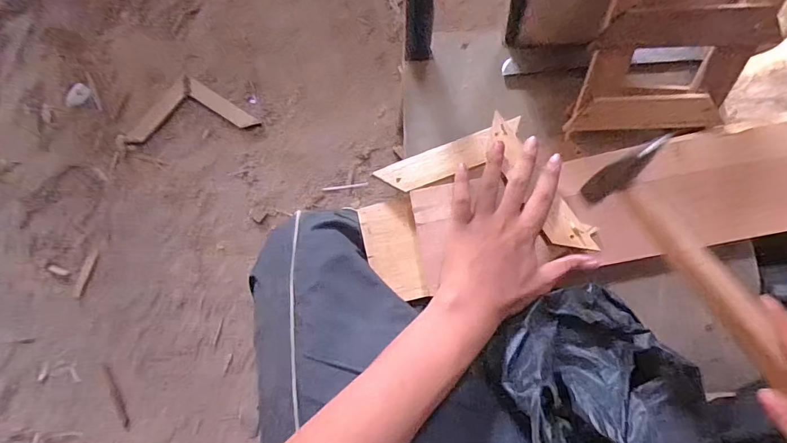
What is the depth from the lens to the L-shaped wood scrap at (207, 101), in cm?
89.8
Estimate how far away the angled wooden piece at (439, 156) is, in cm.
45.1
